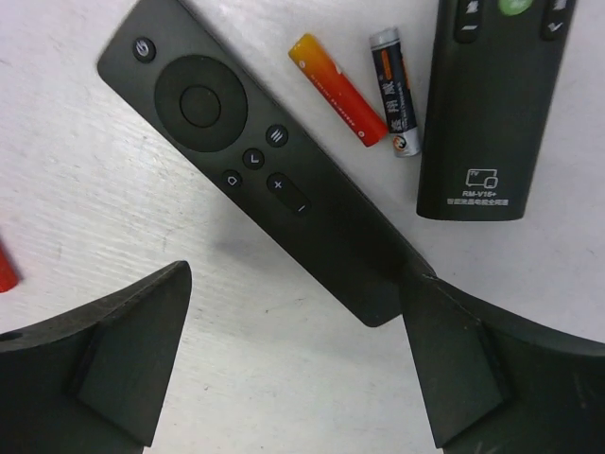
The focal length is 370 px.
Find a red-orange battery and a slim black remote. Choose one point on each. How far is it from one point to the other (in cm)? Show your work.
Red-orange battery: pixel (336, 90), depth ~ 12.4 cm
Slim black remote: pixel (248, 156), depth ~ 13.4 cm
Difference in the image plane ~ 3.7 cm
Depth difference = 13.4 - 12.4 = 1.0 cm
Straight-line distance = sqrt(difference in the image plane**2 + depth difference**2) = sqrt(3.7**2 + 1.0**2) = 3.8 cm
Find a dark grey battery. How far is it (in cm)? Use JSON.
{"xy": [392, 92], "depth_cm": 12.4}
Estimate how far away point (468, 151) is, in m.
0.126
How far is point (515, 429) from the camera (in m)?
0.072
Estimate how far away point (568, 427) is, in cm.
6.0
